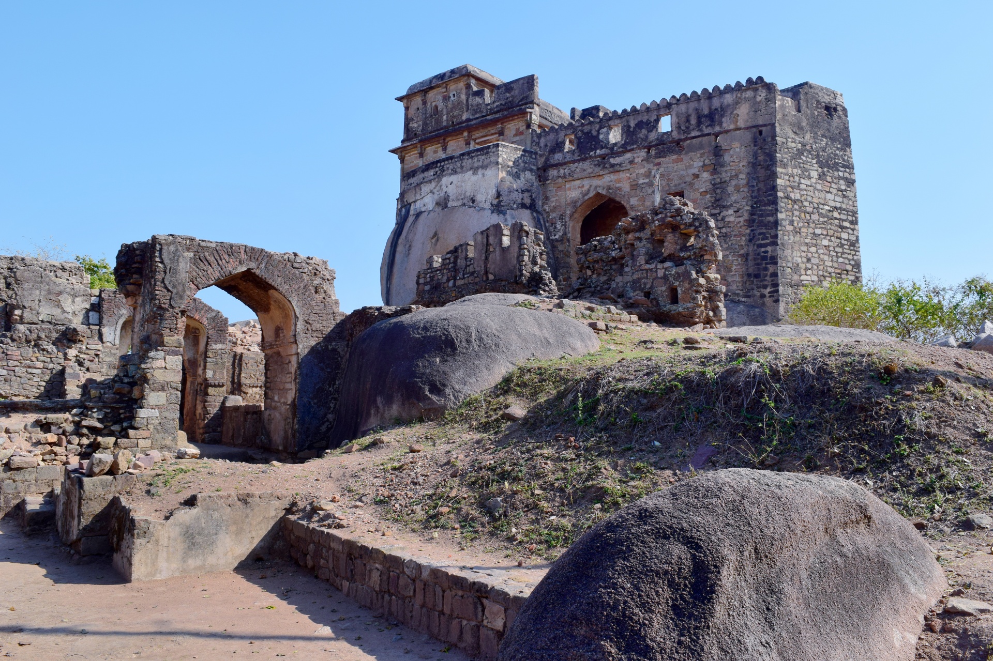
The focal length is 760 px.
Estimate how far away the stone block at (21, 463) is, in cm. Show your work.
Edges: (8, 462), (37, 462)
Physical size ~ 33.2 cm
Size in the image = 37 - 8 = 29 px
Depth = focal length * physical size / size in the image = 760 * 33.2 / 29 = 870.1 cm
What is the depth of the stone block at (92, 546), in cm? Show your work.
Edges: (72, 547), (110, 544)
Physical size ~ 33.2 cm
Size in the image = sqrt((110 - 72)**2 + (547 - 544)**2) = 38 px
Depth = focal length * physical size / size in the image = 760 * 33.2 / 38 = 664.0 cm
